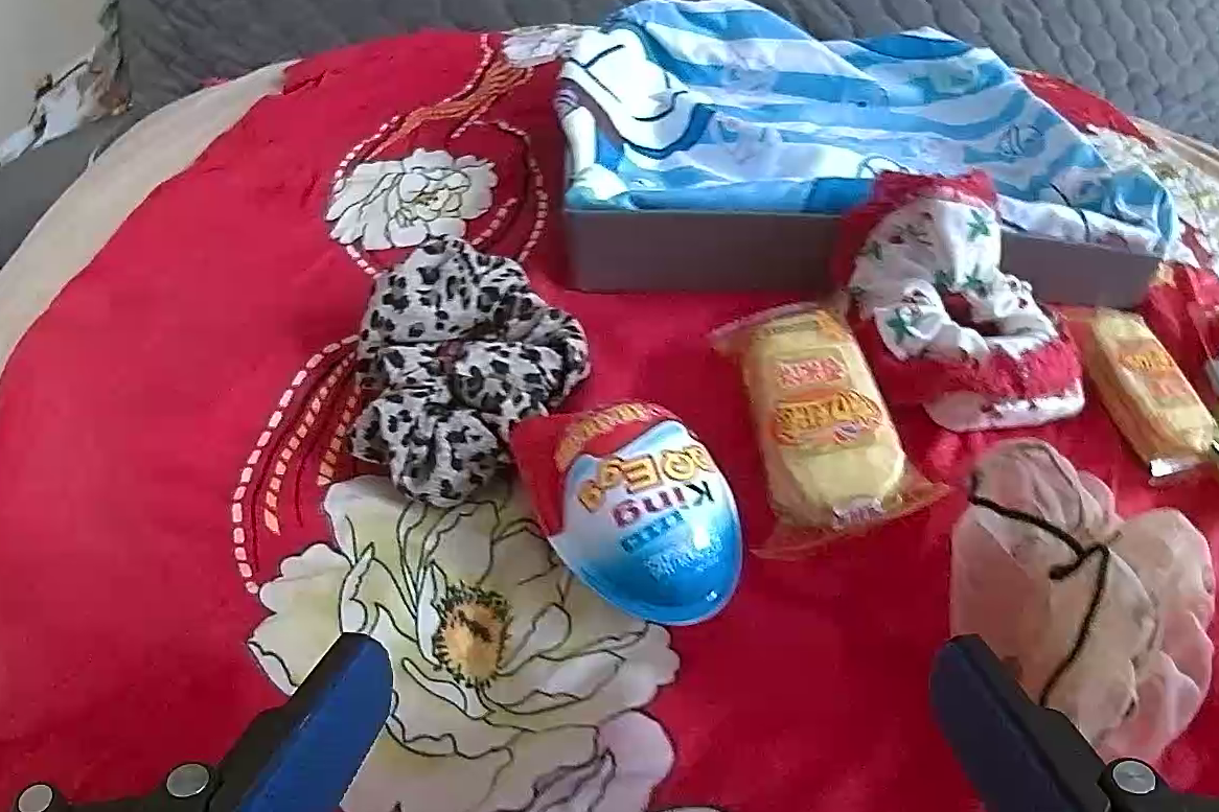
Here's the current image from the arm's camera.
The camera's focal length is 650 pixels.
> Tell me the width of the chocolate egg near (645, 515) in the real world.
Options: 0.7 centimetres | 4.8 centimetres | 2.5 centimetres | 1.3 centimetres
4.8 centimetres
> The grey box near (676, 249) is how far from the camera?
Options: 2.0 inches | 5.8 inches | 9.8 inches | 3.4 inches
9.8 inches
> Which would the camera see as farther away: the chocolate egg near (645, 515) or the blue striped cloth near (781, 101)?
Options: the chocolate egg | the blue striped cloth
the blue striped cloth
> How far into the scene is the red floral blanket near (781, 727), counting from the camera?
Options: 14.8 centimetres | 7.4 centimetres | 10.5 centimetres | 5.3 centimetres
14.8 centimetres
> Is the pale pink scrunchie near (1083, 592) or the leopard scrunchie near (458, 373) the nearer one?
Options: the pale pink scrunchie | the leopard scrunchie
the pale pink scrunchie
